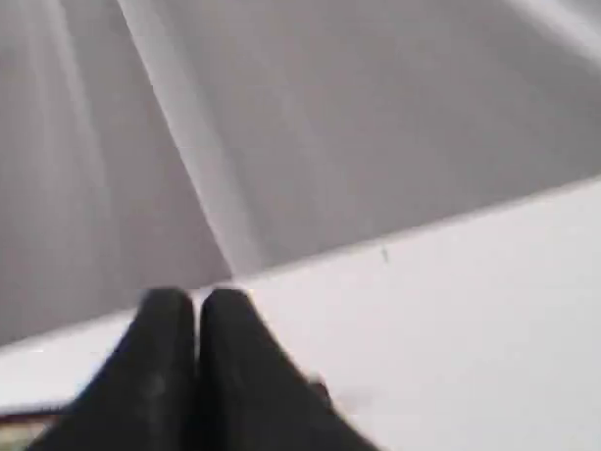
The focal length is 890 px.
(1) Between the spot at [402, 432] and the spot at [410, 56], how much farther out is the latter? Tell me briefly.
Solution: Looks like 21.2 inches.
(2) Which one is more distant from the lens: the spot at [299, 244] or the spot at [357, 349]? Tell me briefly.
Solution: The spot at [299, 244] is further.
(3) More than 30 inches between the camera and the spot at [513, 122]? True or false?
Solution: true
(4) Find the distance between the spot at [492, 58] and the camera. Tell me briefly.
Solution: Estimated at 42.9 inches.
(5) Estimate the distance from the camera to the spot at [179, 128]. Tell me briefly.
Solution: About 40.4 inches.
